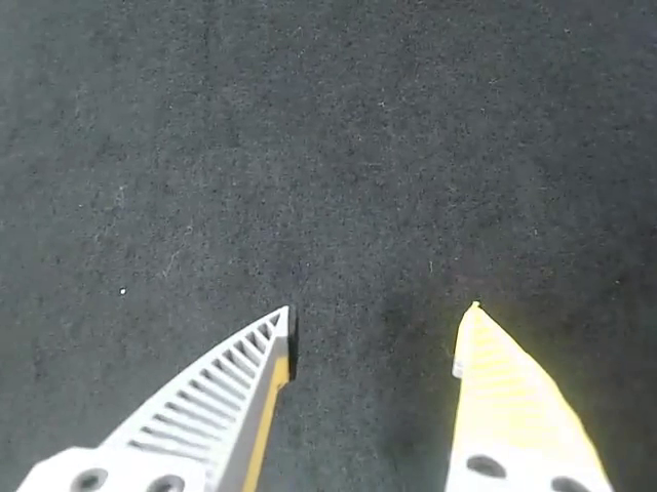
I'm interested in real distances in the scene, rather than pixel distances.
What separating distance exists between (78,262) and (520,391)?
0.715 ft

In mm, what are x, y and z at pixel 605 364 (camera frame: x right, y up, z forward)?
(92, -40, 155)

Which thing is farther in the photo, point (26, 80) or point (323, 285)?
point (26, 80)

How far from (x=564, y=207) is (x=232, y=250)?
139 mm

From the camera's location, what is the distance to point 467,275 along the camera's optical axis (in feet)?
0.59

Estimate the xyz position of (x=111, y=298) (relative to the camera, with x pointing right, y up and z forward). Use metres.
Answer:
(-0.103, -0.026, 0.222)

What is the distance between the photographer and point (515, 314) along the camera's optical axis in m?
0.17

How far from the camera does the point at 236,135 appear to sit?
0.777 ft

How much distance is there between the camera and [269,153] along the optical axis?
0.743 ft

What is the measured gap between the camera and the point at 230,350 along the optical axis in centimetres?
10.8

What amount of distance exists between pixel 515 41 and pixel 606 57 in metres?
0.04

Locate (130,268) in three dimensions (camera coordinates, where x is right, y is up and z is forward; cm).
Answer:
(-9.5, -1.1, 22.5)

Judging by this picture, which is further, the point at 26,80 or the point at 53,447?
the point at 26,80

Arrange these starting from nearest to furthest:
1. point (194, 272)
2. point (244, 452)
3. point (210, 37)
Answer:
point (244, 452)
point (194, 272)
point (210, 37)

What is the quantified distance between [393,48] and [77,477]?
0.713 ft

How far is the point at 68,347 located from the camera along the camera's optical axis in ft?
0.71

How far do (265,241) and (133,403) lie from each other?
3.48 inches

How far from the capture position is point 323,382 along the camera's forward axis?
7.07 inches

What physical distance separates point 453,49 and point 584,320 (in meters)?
0.13

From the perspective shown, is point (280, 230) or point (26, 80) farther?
point (26, 80)

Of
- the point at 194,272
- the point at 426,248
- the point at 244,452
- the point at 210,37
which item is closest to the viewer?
the point at 244,452

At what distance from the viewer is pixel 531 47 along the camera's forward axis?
20.7cm

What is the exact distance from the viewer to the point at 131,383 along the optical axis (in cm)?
20.2
